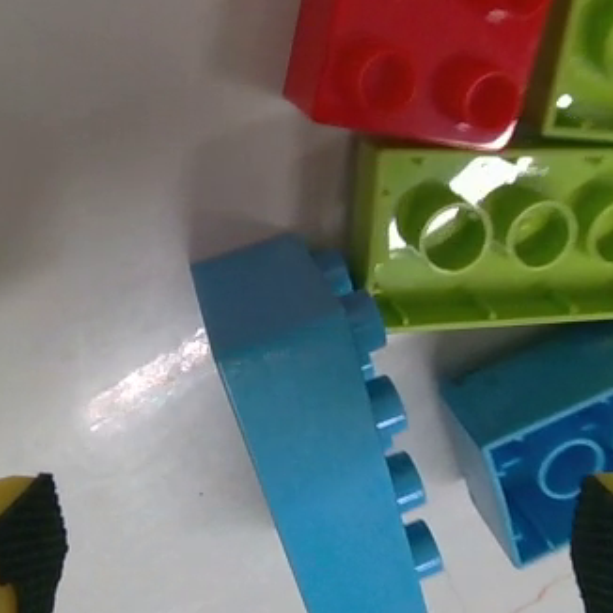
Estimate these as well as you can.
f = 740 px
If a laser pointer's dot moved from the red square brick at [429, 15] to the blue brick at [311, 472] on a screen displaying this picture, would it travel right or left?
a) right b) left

b)

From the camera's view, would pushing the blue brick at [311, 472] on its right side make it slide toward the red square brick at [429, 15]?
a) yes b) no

b)

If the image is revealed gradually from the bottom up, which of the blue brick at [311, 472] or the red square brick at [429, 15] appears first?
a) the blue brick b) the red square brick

a)

